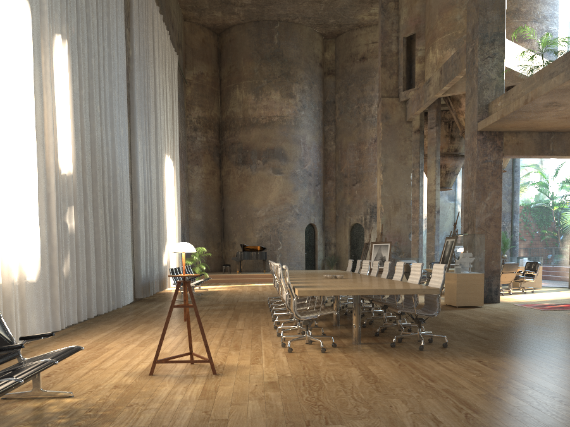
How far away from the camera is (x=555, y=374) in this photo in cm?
501

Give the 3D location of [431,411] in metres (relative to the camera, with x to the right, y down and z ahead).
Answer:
(1.07, 1.43, 3.86)

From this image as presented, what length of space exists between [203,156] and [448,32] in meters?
13.2

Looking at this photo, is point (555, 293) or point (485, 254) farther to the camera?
point (555, 293)

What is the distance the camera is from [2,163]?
655cm

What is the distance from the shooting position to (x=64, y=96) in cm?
895

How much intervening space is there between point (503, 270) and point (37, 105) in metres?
11.7

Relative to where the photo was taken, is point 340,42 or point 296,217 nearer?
point 296,217

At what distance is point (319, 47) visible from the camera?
1092 inches

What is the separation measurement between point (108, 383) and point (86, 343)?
2.59 metres

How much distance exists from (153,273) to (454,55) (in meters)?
9.88

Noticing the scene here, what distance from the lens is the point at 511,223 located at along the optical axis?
19168 millimetres

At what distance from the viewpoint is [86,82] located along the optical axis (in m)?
10.2

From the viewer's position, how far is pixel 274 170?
25910mm

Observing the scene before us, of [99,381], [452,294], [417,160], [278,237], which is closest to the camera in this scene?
[99,381]

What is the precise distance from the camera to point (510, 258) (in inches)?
2036

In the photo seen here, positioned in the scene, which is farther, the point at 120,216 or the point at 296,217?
the point at 296,217

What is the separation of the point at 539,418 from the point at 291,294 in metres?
3.30

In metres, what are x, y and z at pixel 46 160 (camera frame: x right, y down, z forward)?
(-3.34, -0.72, 8.08)

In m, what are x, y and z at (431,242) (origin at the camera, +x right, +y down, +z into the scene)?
(4.92, 0.97, 18.67)

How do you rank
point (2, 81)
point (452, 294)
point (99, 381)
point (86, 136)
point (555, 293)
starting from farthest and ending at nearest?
point (555, 293)
point (452, 294)
point (86, 136)
point (2, 81)
point (99, 381)

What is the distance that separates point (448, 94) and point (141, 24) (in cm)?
857

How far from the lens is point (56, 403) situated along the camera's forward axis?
424 cm
